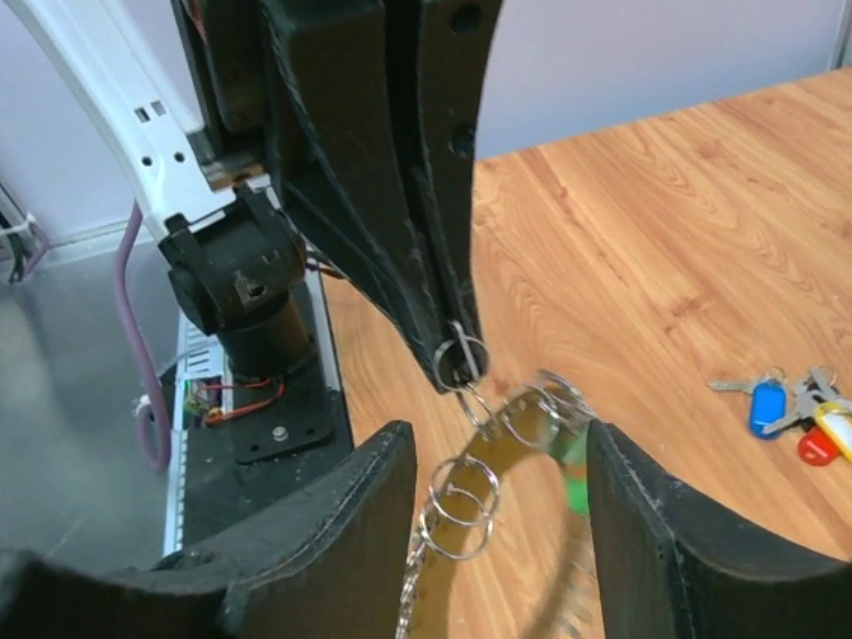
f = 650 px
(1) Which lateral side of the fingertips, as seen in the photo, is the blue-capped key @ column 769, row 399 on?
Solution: Right.
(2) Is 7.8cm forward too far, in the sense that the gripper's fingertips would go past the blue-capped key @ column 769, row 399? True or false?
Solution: False.
